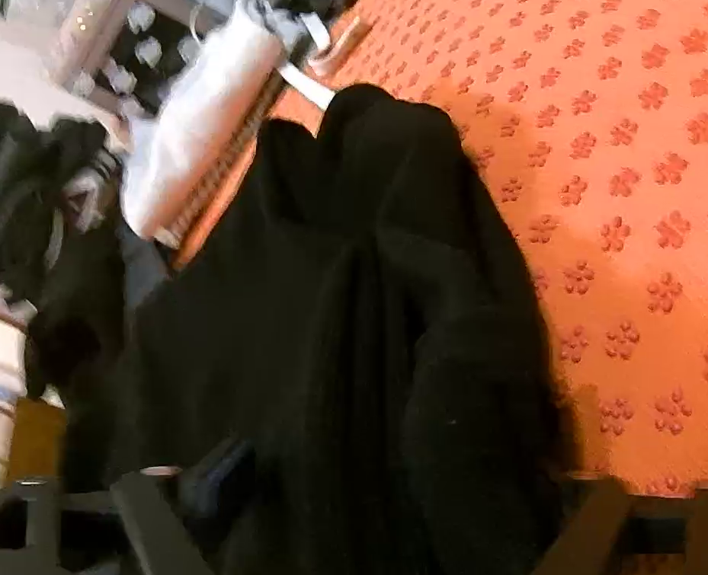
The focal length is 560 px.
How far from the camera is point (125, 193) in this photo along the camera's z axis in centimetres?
61.8

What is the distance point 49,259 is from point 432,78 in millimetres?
595

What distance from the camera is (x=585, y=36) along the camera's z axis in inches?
8.31

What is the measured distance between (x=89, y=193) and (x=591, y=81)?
25.32 inches

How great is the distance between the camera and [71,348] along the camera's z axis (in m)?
0.564

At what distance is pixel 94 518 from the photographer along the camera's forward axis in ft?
0.243

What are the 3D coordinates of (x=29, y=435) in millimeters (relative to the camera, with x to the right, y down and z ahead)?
(-498, 220, 745)

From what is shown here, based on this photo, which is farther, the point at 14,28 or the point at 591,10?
the point at 14,28

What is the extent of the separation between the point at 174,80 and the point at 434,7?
821 millimetres

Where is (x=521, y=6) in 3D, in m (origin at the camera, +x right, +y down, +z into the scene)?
(0.086, -0.148, 0.263)

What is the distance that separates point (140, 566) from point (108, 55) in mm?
1129

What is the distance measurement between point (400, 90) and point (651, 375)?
0.255 m

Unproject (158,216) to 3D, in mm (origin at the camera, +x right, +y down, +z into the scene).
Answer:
(-208, -76, 576)

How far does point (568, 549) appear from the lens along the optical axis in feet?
0.216

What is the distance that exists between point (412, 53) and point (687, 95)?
0.729ft

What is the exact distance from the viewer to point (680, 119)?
0.505ft

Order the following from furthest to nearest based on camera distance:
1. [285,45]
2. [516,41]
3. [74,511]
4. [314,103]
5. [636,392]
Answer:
[285,45] → [314,103] → [516,41] → [636,392] → [74,511]

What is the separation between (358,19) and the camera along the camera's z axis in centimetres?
43.2

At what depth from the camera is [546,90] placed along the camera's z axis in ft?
0.717

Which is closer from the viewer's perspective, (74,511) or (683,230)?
(74,511)

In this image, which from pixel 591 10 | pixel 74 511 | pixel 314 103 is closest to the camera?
pixel 74 511

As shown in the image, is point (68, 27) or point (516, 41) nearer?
point (516, 41)

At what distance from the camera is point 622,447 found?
0.132 meters
